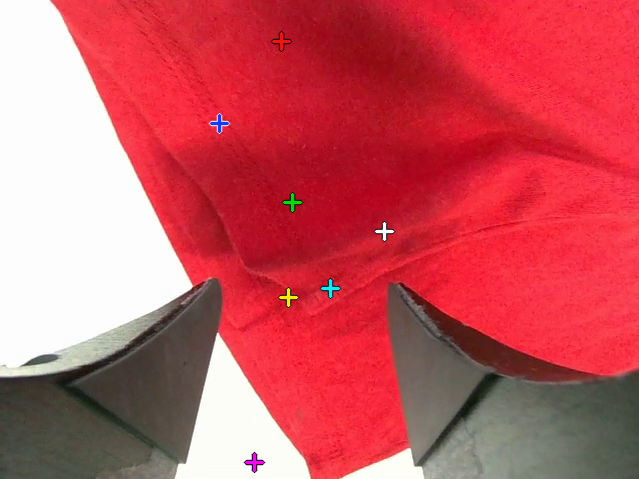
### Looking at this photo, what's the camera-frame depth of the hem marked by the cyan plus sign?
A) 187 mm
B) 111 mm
A) 187 mm

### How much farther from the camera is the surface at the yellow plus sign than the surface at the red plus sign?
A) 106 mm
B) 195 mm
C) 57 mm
C) 57 mm

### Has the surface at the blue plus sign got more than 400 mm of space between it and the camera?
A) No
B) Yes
A) No

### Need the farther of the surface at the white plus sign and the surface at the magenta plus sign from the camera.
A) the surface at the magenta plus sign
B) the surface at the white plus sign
A) the surface at the magenta plus sign

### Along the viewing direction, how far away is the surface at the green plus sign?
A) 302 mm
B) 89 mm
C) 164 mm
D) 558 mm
C) 164 mm

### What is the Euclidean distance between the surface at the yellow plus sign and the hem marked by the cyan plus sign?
22 mm.

